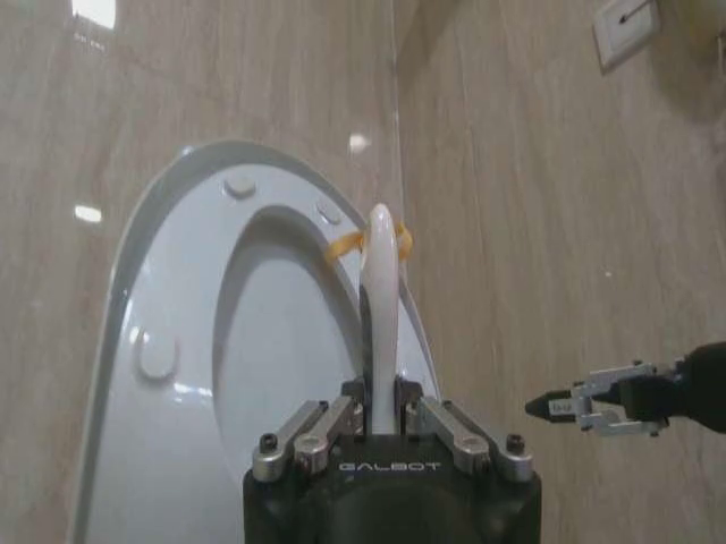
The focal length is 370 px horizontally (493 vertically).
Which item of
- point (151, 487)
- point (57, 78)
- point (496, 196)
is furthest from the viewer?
point (496, 196)

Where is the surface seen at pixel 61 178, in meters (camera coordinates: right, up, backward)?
(-0.467, 0.114, -0.559)

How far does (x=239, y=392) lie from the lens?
42.6cm

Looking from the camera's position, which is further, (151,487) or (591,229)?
(591,229)

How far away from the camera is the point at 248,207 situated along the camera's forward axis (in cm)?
46.3

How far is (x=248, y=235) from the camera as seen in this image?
1.561 feet

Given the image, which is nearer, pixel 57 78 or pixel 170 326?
pixel 170 326

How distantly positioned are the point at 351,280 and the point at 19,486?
1.709ft

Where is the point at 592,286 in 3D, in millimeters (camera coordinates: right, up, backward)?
(386, -11, -631)

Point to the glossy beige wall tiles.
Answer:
(94,13)

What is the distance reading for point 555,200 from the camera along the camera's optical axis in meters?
0.700

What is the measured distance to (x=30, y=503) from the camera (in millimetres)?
524

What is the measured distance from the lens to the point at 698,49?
54.7 cm

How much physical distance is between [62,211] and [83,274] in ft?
0.256

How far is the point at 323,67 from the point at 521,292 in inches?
24.57

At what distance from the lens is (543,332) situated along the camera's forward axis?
2.263 feet

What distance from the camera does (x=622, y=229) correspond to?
23.78 inches

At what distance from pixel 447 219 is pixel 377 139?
244 mm
